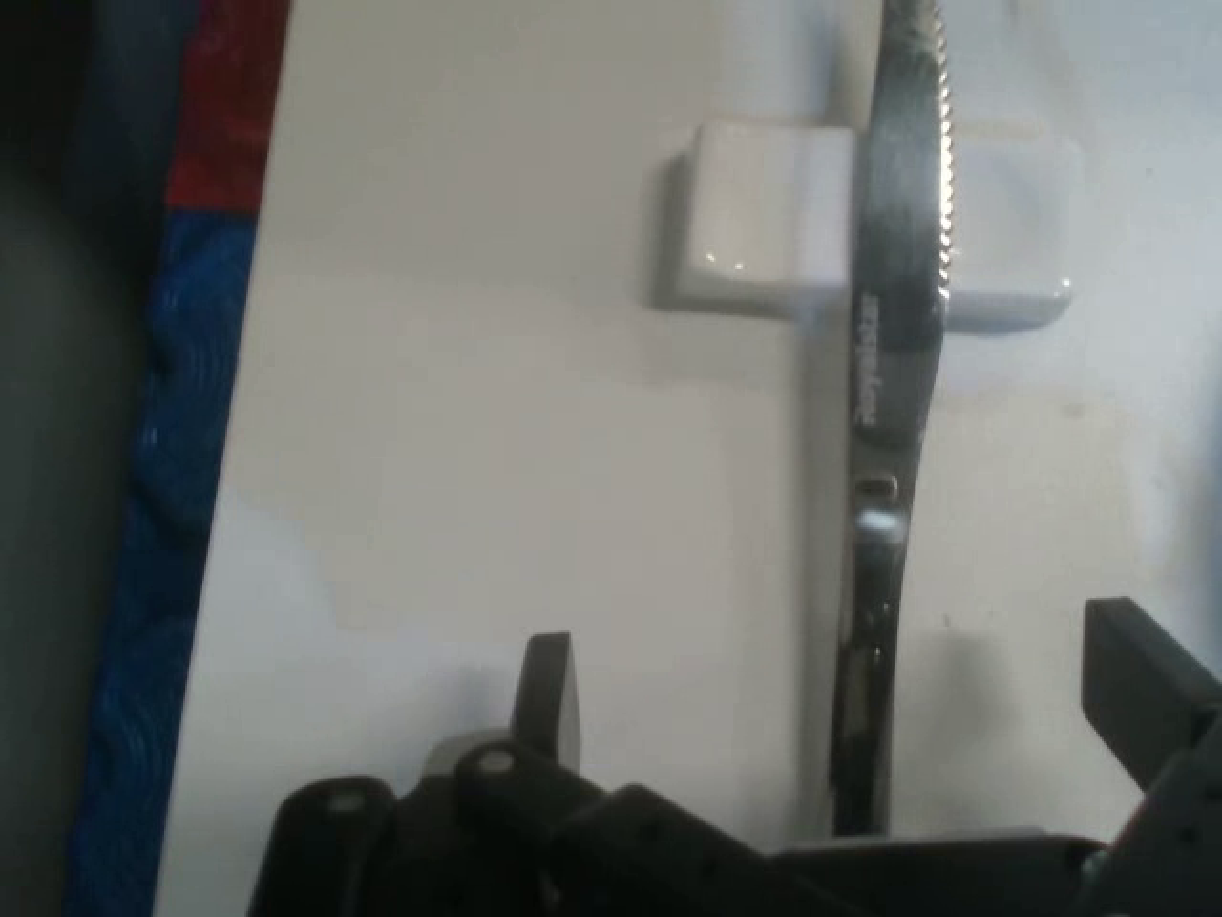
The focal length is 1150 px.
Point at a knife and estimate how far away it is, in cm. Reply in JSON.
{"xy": [902, 256], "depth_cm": 21.1}
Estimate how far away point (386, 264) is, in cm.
22.9
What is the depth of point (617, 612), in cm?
21.9
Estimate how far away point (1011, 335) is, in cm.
22.3
